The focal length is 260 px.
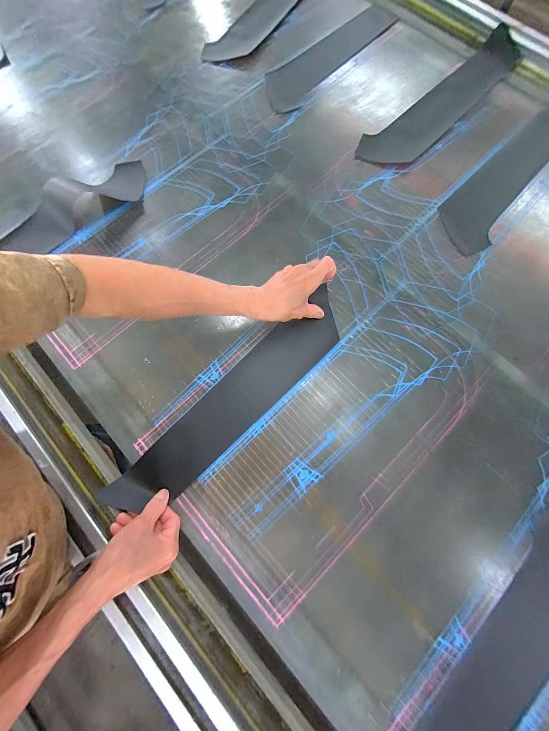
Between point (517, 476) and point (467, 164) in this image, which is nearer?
point (517, 476)

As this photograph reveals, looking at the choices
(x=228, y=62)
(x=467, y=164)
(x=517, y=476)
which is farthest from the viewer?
(x=228, y=62)

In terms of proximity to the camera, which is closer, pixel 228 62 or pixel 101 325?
pixel 101 325

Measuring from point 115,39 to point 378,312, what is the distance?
91.4cm

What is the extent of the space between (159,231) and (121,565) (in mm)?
531

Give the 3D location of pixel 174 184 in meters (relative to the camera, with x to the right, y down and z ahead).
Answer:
(-0.201, -0.366, 0.521)

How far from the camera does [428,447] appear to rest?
1.324ft

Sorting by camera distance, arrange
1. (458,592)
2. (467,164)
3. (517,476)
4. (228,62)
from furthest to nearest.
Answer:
(228,62), (467,164), (517,476), (458,592)

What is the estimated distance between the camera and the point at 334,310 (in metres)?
0.457

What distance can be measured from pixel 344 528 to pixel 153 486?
0.294m

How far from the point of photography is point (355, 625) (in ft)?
1.153

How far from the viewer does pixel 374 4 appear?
0.587 m

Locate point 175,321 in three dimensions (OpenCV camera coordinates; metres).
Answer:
(-0.175, -0.078, 0.459)

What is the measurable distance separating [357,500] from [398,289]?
362mm

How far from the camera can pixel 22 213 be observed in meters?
0.540

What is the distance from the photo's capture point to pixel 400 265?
18.55 inches

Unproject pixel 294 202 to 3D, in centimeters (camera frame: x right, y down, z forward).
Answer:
(3.9, -31.8, 50.4)

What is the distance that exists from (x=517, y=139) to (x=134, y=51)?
2.887ft

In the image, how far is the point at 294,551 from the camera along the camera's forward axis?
37.3 centimetres

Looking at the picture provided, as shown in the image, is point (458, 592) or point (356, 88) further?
point (356, 88)

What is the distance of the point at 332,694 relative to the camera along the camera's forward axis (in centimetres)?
33.1

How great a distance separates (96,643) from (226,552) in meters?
1.078

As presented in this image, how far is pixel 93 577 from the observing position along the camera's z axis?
0.282 metres
